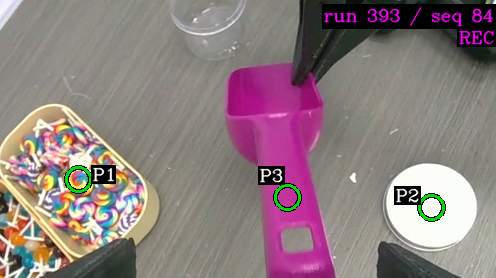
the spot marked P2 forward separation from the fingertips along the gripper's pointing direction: 16.7 centimeters
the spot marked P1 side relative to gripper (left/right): left
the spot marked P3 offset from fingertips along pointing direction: 2.4 centimeters
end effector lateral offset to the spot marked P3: 1.2 centimeters right
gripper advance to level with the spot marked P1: 21.9 centimeters
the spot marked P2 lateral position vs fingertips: 16.1 centimeters right
